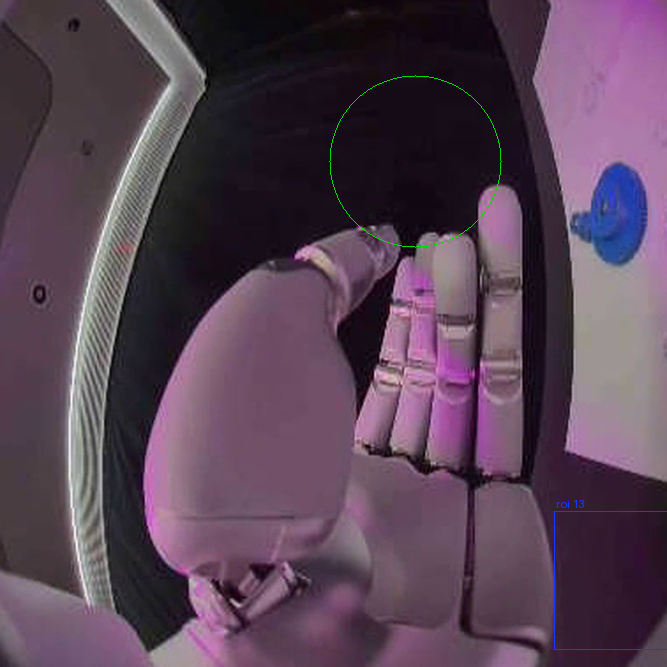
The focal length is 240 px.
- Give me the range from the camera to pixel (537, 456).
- 8.7 in
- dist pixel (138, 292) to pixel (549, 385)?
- 59.6 in
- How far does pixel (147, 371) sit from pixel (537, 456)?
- 51.3 in
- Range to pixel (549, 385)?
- 8.8 in
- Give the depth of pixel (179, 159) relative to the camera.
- 40.2 in
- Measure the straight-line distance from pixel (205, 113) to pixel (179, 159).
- 9.9 in
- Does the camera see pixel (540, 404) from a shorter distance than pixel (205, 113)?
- yes
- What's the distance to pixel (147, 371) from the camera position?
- 36.1 in
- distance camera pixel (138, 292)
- 39.7 in
